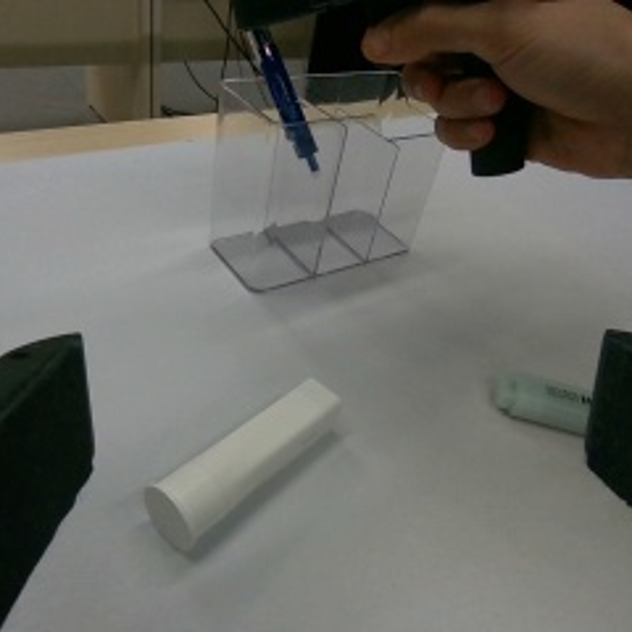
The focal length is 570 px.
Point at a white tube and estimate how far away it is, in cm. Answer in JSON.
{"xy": [190, 499], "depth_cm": 19.7}
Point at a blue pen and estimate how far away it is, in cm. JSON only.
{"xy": [272, 72], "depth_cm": 27.3}
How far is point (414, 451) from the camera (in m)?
0.258
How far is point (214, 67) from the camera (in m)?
2.197
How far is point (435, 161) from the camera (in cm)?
34.4
